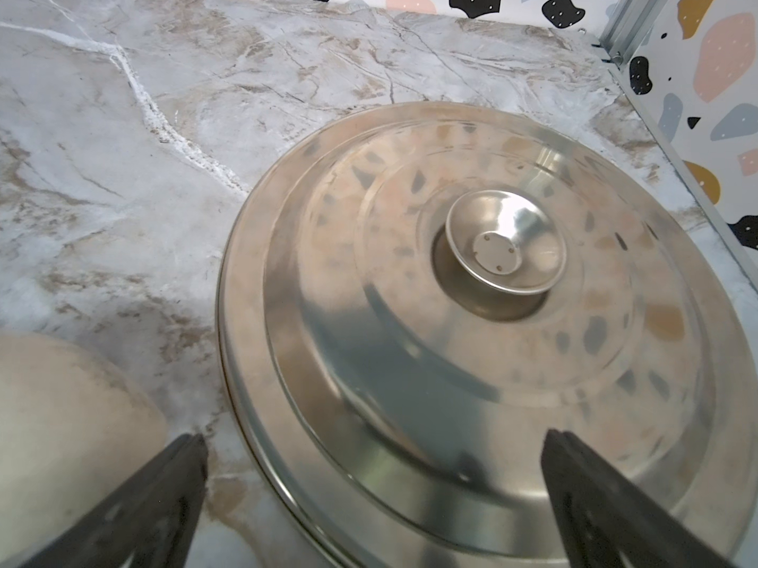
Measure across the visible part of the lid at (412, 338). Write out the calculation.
Real span ~ 23.9 cm
Edges: (222, 351), (735, 316)
Span in pixels = sqrt((735 - 222)**2 + (351 - 316)**2) = 514 px
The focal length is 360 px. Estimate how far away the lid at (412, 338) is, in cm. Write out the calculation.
Distance from the camera = focal length * real span / span in pixels = 360 * 23.9 / 514 = 16.7 cm
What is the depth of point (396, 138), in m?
0.222
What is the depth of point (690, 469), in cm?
13.2
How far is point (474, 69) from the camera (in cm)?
29.6
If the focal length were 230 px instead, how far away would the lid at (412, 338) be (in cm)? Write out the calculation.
Distance from the camera = focal length * real span / span in pixels = 230 * 23.9 / 514 = 10.7 cm
